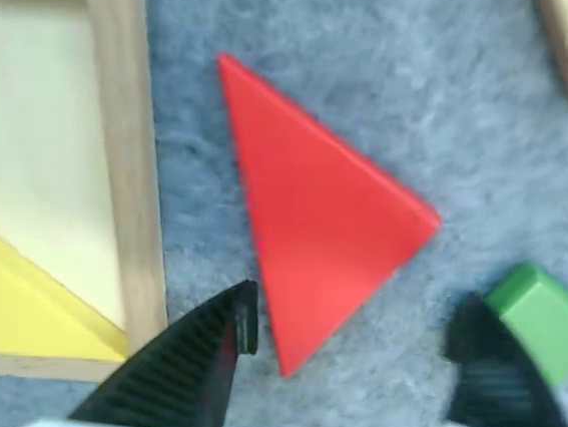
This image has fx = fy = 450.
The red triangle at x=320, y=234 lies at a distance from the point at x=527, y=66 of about 2.5 inches.
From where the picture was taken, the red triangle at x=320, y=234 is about 4.6 inches away.
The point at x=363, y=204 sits 4.4 inches from the camera.
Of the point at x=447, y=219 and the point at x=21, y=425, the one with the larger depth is the point at x=21, y=425.
